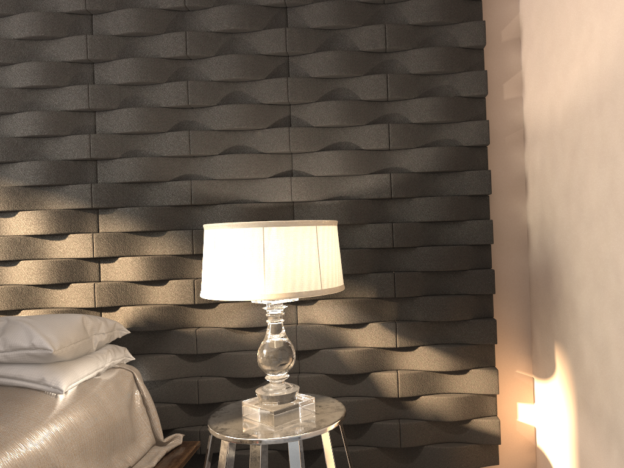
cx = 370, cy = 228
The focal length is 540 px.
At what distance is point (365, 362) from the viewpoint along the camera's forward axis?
2.14 meters

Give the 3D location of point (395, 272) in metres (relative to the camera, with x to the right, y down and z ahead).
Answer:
(0.10, 0.18, 2.15)

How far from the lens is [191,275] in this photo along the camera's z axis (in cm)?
218

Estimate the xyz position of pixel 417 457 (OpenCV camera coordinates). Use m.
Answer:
(0.18, 0.92, 2.16)

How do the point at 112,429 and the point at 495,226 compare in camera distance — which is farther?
the point at 495,226

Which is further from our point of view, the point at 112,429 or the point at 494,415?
the point at 494,415

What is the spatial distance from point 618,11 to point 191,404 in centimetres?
199

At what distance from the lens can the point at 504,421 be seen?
7.29 ft

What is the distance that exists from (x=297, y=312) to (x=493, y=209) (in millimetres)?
915

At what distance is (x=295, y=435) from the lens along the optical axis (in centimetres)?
157

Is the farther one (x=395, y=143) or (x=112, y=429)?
(x=395, y=143)

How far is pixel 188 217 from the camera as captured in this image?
2.18m

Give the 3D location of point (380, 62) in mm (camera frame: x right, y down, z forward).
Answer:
(40, -677, 2184)

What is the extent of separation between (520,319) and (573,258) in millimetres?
601

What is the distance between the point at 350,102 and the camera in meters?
2.14

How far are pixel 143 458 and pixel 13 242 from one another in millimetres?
1019

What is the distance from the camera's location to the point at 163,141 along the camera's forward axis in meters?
2.17

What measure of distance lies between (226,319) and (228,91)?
92 centimetres

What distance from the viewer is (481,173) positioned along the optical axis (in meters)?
2.14

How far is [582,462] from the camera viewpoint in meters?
1.67

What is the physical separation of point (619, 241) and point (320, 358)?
1.25 metres
